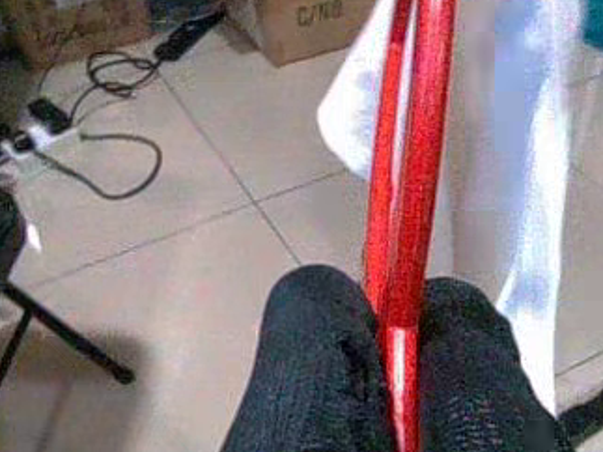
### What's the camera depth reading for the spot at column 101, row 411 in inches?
40.8 inches.

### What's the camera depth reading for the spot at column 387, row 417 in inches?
2.7 inches.

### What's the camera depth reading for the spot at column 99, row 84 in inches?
64.7 inches.

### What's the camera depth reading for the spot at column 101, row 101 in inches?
62.9 inches.

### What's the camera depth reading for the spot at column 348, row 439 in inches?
2.5 inches.

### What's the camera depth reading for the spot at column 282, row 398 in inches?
2.7 inches.

